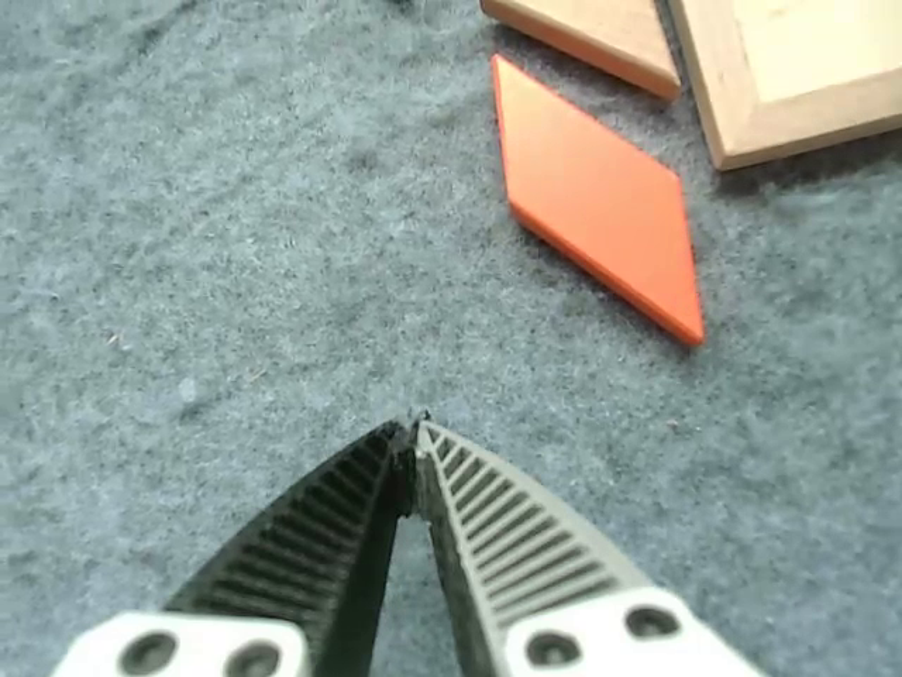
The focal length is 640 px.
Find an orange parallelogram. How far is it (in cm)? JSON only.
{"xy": [601, 196], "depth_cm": 13.0}
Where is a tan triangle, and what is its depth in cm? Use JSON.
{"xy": [592, 35], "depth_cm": 13.4}
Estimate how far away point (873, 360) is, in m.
0.13
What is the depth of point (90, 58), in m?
0.17
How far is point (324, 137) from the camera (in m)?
0.15
